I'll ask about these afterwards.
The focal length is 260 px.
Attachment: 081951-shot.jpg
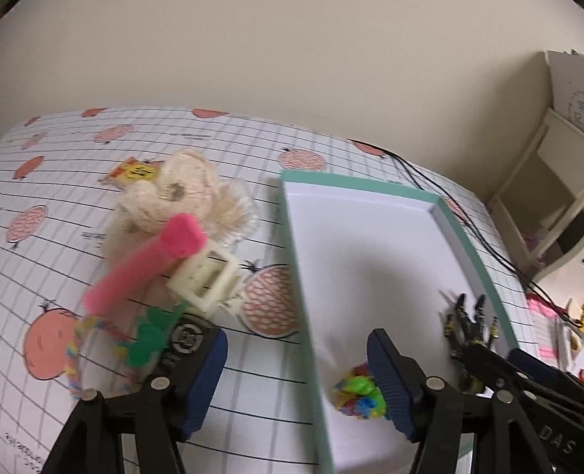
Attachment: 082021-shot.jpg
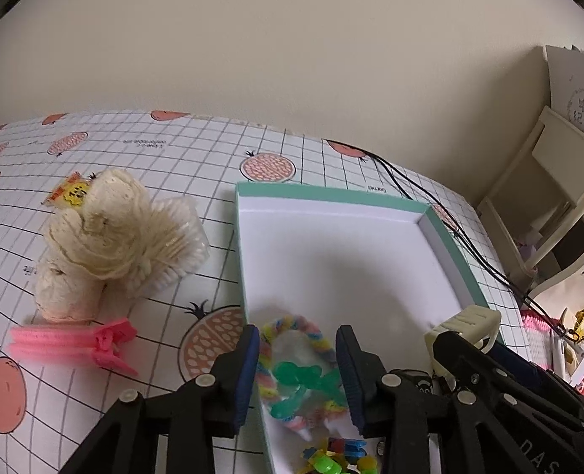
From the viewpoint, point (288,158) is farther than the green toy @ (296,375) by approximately 19 cm.
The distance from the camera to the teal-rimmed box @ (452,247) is 25 cm.
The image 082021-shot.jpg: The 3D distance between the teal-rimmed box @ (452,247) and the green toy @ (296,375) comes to 22 cm.
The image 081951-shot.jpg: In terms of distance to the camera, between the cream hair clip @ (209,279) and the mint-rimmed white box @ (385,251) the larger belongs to the mint-rimmed white box.
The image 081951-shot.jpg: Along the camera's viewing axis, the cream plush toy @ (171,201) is 18 cm out.
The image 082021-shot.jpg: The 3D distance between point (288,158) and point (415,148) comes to 26 cm.
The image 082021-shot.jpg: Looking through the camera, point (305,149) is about 35 cm away.
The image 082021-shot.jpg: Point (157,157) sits 27 cm from the camera.
